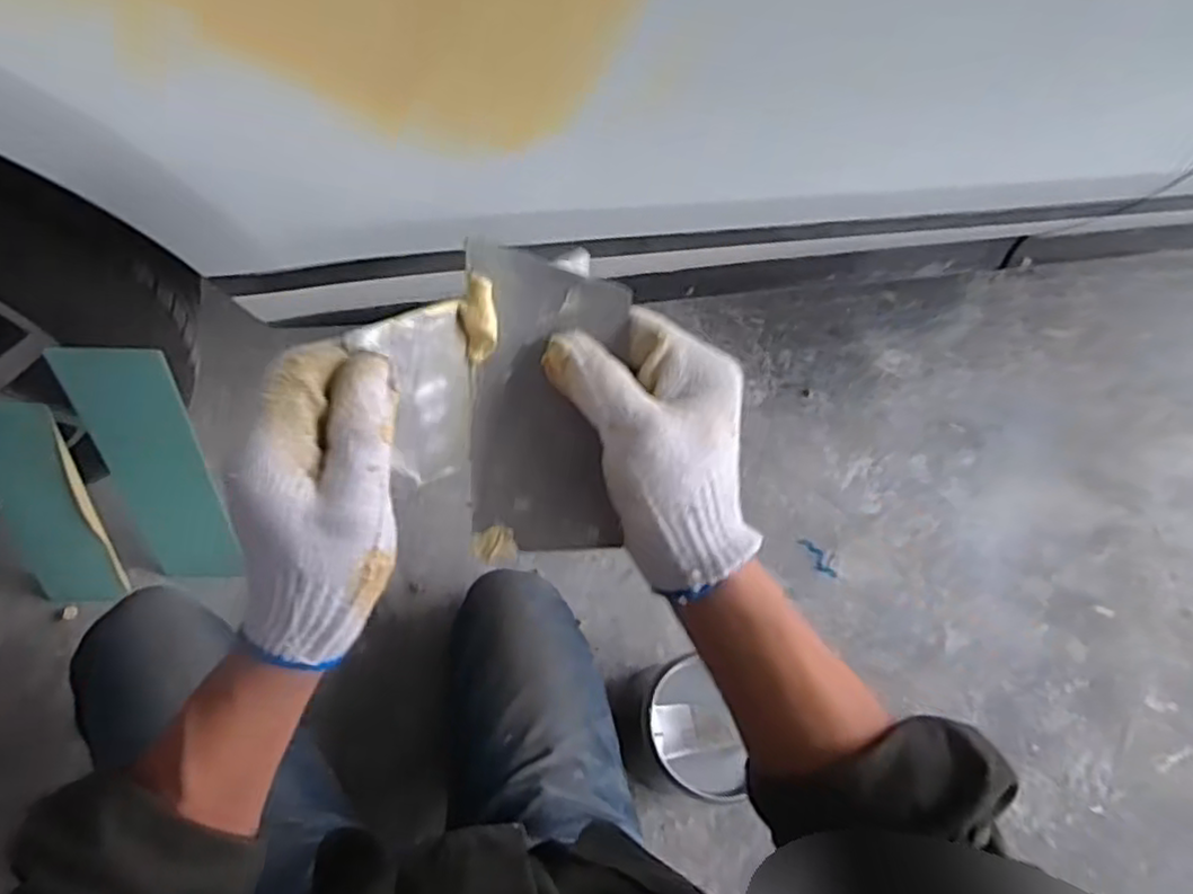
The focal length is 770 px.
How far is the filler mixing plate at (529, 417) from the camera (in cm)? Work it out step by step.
Edges: (540, 255), (540, 551)
Real span ≈ 13.7 cm
Span in the image = 551 - 255 = 296 px
Distance = focal length · real span / span in the image = 770 · 13.7 / 296 = 35.6 cm
